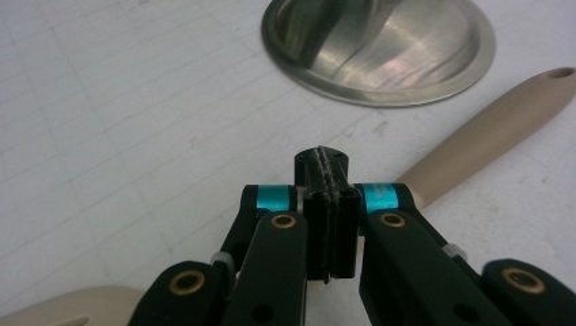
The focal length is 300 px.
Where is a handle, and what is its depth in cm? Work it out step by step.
Pixel: (529, 105)
Opposite edges: (478, 114), (505, 152)
Size in the image = sqrt((505 - 478)**2 + (152 - 114)**2) = 47 px
True size ~ 2.1 cm
Distance = focal length * true size / size in the image = 300 * 2.1 / 47 = 13.4 cm
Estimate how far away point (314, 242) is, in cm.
7.4
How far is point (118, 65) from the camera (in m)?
0.179
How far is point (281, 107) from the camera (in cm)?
15.7
